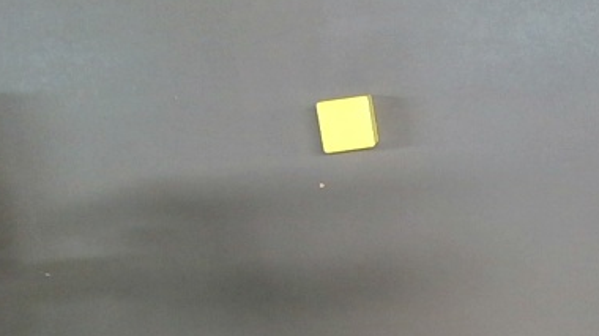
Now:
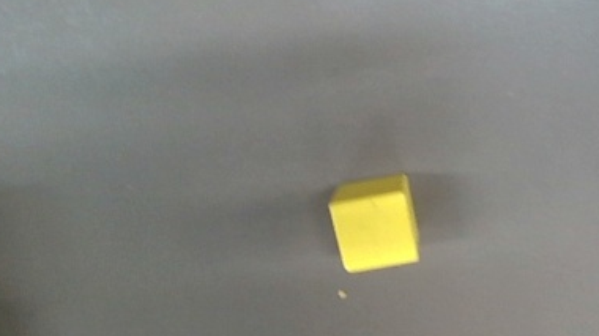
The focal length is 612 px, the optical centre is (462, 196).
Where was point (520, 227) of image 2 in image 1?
[453, 139]
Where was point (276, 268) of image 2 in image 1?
[276, 165]
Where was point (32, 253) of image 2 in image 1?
[101, 147]
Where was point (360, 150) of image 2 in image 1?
[340, 78]
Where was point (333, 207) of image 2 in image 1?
[319, 105]
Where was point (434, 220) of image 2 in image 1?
[391, 131]
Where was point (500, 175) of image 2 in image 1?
[438, 100]
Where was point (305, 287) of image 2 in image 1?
[295, 180]
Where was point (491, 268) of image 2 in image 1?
[431, 170]
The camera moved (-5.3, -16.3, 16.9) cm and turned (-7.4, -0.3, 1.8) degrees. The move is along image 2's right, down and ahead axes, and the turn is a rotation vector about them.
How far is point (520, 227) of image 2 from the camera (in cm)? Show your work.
Same point in image 1: (453, 139)
Lens distortion: small
Without the rotation = (453, 139) rotated by (7.4, 0.3, -1.8) degrees = (453, 58)
Disparity in y = 58 - 227 = -169 px
Pixels from centre = 58 - 196 = -138 px
Depth = (focal length * move down - pixels from centre * move ahead) / disparity = (612 * (-16.3) - (-138) * 16.9) / (-169) = (-9975.6 - (-2332.2)) / (-169) = -7643.4 / (-169) = 45.2 cm
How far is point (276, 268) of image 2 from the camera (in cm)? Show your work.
Same point in image 1: (276, 165)
Lens distortion: small
Without the rotation = (276, 165) rotated by (7.4, 0.3, -1.8) degrees = (275, 91)
Disparity in y = 91 - 268 = -177 px
Pixels from centre = 91 - 196 = -105 px
Depth = (focal length * move down - pixels from centre * move ahead) / disparity = (612 * (-16.3) - (-105) * 16.9) / (-177) = (-9975.6 - (-1774.5)) / (-177) = -8201.1 / (-177) = 46.3 cm
